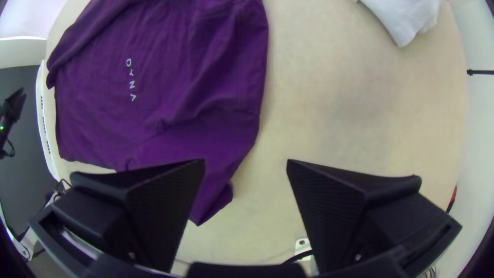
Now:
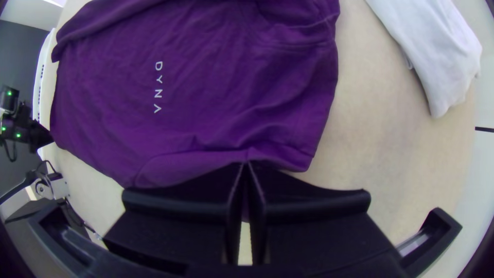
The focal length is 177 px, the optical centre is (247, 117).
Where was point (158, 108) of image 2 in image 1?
[134, 96]
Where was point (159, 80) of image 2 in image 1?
[131, 73]
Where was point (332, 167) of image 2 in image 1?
[286, 113]
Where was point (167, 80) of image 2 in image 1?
[136, 72]
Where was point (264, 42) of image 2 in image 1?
[197, 17]
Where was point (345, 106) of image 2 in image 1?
[284, 51]
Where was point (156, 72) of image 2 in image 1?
[127, 68]
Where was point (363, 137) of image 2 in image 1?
[313, 77]
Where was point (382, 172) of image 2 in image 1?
[348, 112]
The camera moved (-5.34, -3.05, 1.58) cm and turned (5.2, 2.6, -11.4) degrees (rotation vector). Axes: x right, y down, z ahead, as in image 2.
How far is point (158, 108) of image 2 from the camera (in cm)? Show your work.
Match in image 1: (134, 96)
Lens distortion: too large to triangulate
Depth: about 18.1 cm
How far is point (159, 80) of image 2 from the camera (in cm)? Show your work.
Match in image 1: (131, 73)
Lens distortion: too large to triangulate
Depth: about 18.1 cm
